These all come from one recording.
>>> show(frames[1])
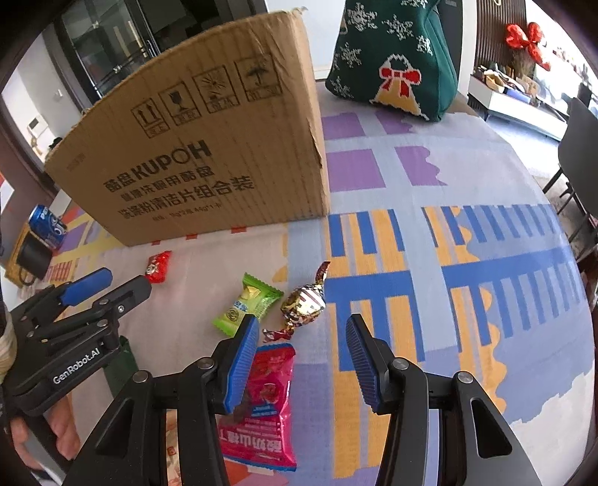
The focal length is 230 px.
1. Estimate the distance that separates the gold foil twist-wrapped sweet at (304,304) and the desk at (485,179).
8.8 in
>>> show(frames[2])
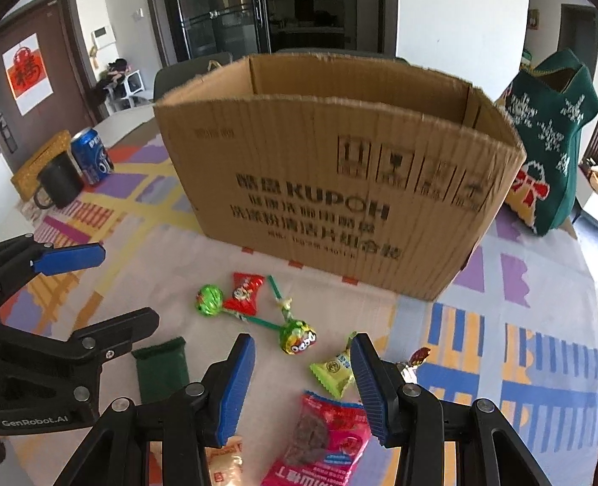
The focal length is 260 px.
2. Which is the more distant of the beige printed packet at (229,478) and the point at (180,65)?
The point at (180,65)
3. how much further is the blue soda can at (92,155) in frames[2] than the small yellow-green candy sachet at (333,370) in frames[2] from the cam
7.4 in
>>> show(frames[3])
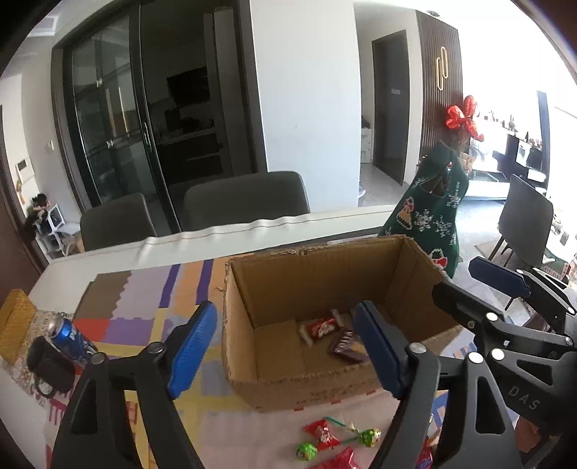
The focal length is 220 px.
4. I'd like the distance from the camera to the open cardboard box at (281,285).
11.1 in
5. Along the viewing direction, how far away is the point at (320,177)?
53.8 in
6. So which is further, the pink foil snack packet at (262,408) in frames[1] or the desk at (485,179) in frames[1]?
The desk
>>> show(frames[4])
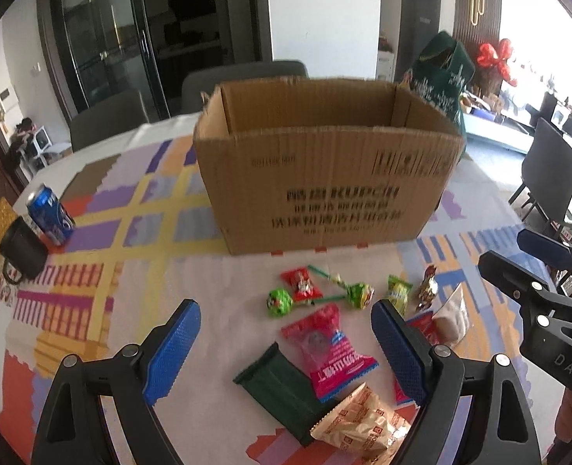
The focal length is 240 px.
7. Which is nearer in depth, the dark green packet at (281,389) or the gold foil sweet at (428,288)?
The dark green packet
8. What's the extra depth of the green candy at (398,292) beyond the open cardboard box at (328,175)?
1.3 in
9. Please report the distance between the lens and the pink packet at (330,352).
7.1 in
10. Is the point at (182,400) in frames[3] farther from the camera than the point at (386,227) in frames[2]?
Yes
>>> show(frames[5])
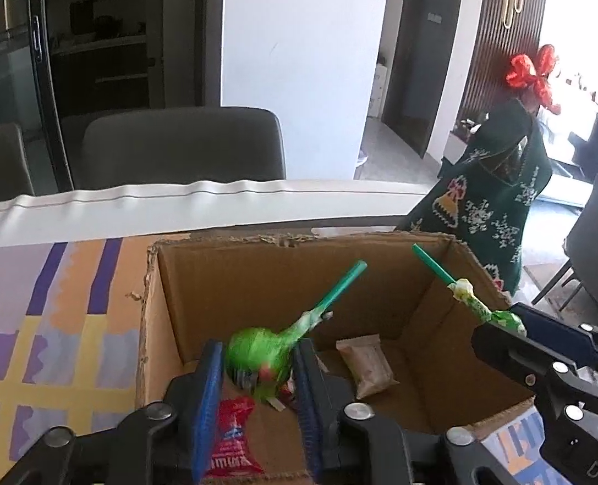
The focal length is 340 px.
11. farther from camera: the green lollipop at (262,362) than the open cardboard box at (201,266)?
No
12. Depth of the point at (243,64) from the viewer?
43.6 in
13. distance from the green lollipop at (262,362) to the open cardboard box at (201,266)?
5.0 in
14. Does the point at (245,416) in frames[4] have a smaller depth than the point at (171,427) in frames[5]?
No
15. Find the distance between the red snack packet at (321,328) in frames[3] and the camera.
12.1 in
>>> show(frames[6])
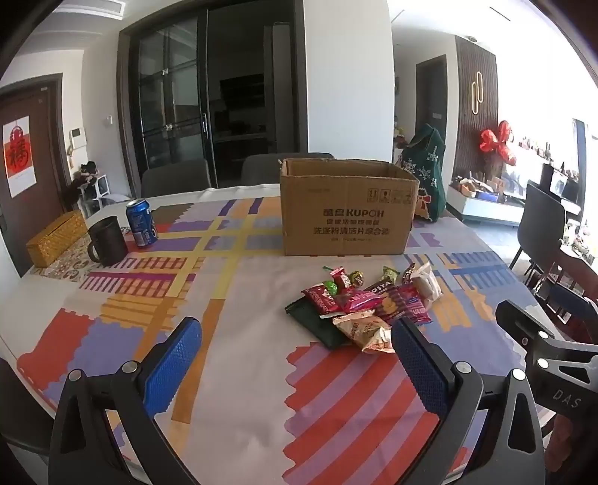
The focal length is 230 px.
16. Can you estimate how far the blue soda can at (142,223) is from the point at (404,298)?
21.4 in
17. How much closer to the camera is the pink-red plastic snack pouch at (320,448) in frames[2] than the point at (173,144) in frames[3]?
103.3 in
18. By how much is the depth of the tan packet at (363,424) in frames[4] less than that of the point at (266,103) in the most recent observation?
53.4 in
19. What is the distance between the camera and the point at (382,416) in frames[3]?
8.1 in
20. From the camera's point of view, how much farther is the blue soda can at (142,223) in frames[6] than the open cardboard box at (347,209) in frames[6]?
3.1 in
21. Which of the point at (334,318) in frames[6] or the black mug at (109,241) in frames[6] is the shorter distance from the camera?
The point at (334,318) in frames[6]
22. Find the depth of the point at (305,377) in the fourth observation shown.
7.0 in
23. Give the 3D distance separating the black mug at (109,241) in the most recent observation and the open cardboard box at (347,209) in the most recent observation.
20.1 in
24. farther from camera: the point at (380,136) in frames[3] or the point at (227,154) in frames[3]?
The point at (380,136) in frames[3]
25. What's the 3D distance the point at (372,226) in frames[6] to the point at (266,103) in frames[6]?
63.3 in
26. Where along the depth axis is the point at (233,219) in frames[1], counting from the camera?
7.1 in
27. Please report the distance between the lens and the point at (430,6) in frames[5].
103.6 in
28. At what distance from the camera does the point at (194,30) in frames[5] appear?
43.8 in
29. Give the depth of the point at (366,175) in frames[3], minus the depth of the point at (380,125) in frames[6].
61.9 in
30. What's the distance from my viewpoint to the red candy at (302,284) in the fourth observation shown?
9.0 in
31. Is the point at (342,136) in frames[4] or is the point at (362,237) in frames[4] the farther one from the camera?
The point at (362,237) in frames[4]
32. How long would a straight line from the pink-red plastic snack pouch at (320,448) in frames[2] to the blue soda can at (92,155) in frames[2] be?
21.2 in
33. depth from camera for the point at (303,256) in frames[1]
6.7 in
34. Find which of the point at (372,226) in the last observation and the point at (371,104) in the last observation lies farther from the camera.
The point at (371,104) in the last observation
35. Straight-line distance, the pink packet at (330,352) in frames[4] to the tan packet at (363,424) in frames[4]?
2.7 in
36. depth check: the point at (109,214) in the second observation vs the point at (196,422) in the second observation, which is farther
The point at (109,214) in the second observation
